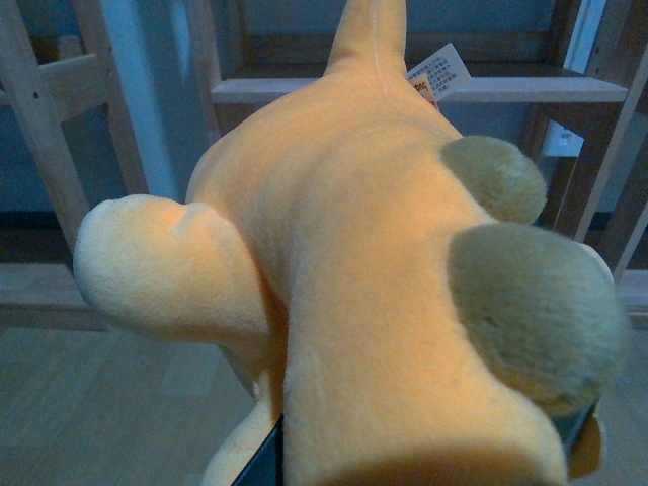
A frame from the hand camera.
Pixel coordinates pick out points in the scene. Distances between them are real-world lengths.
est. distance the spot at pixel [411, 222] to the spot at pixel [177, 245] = 7.1 cm
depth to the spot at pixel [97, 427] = 69.3 cm
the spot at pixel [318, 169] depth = 8.9 cm
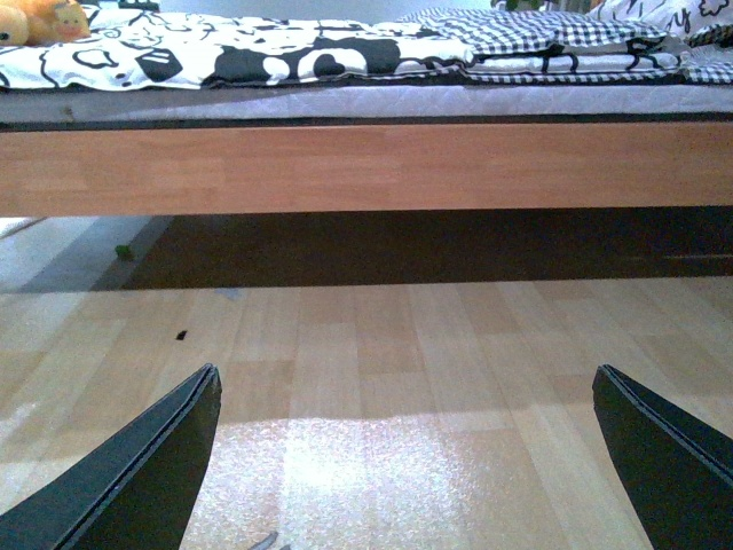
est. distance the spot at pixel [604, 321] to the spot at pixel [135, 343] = 101.7 cm
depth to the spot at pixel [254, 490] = 66.5 cm
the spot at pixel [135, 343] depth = 95.2 cm
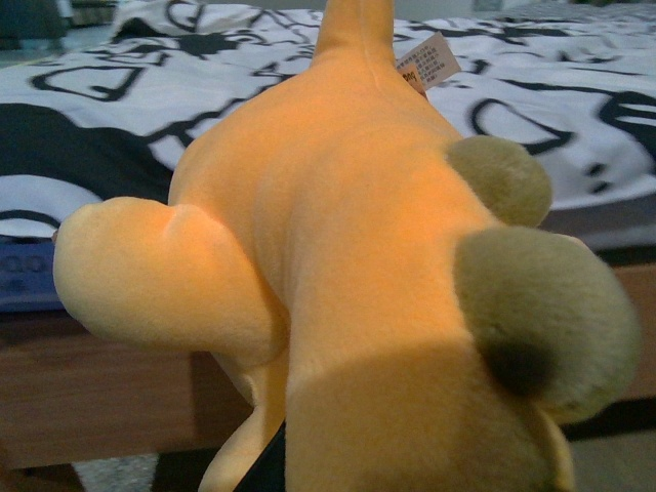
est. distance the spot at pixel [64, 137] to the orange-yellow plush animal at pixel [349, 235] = 23.8 cm
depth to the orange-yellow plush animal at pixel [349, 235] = 6.8 cm
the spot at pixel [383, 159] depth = 7.6 cm
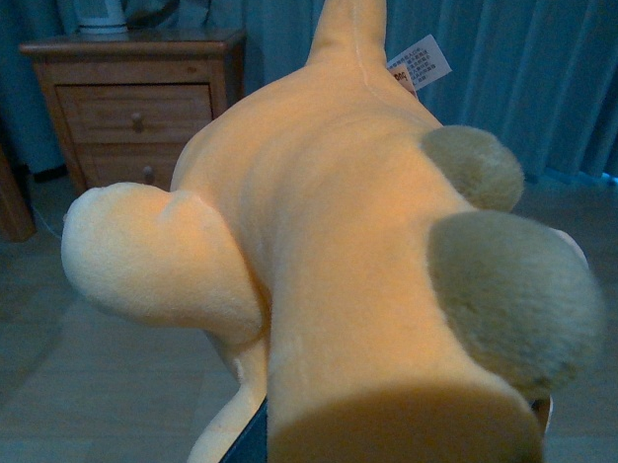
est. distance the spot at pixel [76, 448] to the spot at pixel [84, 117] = 74.7 cm
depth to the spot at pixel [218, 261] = 11.4 cm
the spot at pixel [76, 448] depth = 63.6 cm
